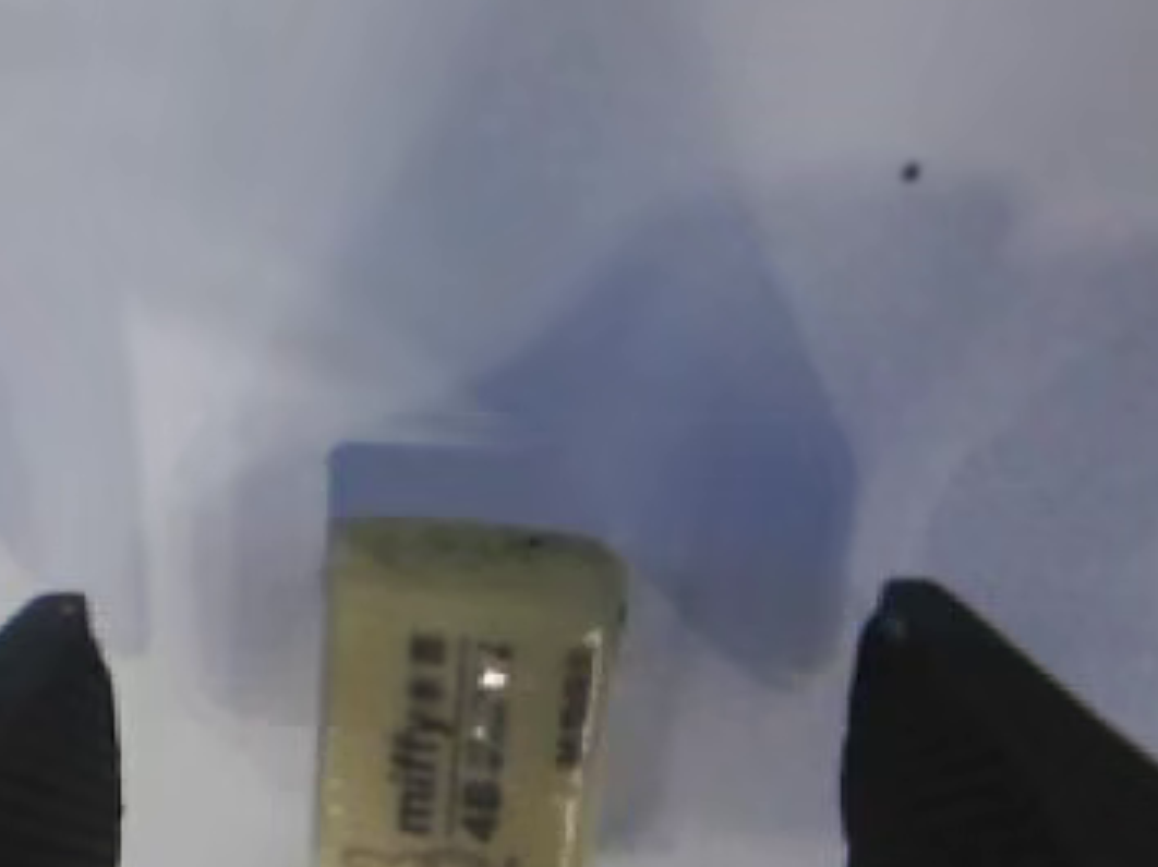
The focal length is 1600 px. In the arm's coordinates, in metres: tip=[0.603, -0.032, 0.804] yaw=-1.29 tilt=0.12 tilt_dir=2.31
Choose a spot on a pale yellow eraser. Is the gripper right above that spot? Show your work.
Pale yellow eraser: at (462, 727)
Spot straight below the gripper: (468, 631)
Gap right in the image ~ 0.001 m
Gap up in the image ~ -0.005 m
Image right, in the arm's axes = (cos(yaw), sin(yaw)) = (cos(-1.29), sin(-1.29)) = (0.277, -0.961)
Image up, in the arm's axes = (-sin(yaw), cos(yaw)) = (0.961, 0.277)
Move = gap right * image right + gap up * image up = 0.001 * (0.277, -0.961) + (-0.005) * (0.961, 0.277) = (-0.005, -0.002) m
New position = tip + move = (0.603, -0.032) + (-0.005, -0.002) = (0.598, -0.034) m
Length of the move = sqrt((-0.005)**2 + (-0.002)**2) = 0.005 m
Lined up (within 0.02 m)? 0.005 < 0.02, so yes
